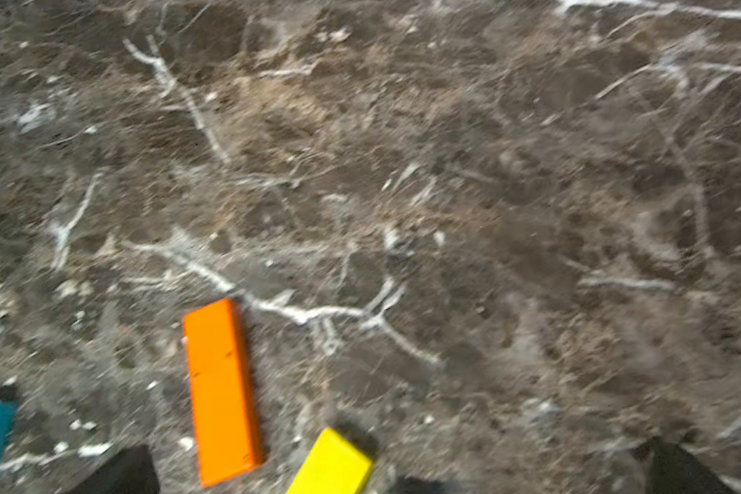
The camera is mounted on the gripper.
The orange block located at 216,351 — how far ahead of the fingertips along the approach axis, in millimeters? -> 149 mm
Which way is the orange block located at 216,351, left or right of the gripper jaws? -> left
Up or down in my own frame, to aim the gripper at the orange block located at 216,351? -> down
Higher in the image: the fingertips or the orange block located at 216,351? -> the orange block located at 216,351
